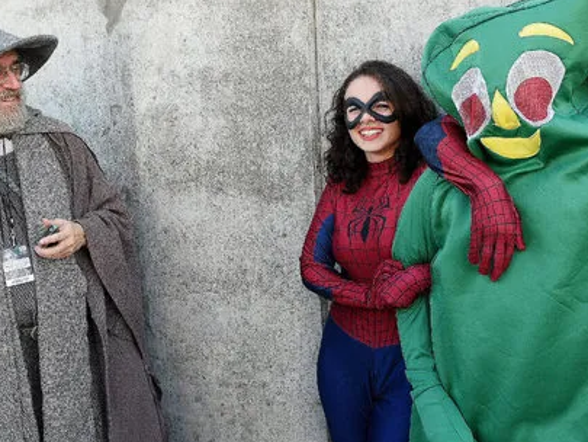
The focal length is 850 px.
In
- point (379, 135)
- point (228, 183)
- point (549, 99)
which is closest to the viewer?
point (549, 99)

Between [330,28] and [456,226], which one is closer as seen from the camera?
[456,226]

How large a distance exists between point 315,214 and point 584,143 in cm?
121

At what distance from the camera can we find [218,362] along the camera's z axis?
350 centimetres

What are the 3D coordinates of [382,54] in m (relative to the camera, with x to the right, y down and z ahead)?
(0.32, -0.60, 3.09)

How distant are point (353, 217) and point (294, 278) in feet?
1.95

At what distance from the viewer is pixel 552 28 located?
197 cm

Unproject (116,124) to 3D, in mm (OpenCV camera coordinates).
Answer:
(-728, -396, 3524)

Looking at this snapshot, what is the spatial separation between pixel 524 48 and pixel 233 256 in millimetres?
1726

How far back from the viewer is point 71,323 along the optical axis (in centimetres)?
286

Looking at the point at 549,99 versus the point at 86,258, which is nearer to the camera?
the point at 549,99

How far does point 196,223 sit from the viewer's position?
3.45 metres

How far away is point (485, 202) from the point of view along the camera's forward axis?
2.02 metres

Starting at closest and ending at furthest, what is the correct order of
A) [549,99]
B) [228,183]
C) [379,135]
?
[549,99], [379,135], [228,183]

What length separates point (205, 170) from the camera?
11.2 feet

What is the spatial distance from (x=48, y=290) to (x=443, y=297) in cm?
136

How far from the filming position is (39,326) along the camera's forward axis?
282cm

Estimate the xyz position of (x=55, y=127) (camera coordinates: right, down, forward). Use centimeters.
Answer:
(-84, -33, 305)

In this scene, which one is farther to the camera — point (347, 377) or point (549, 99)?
point (347, 377)

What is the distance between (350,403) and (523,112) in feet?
4.17

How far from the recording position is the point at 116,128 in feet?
11.6

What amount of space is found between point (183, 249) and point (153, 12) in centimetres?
95

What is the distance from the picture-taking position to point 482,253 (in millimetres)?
2040
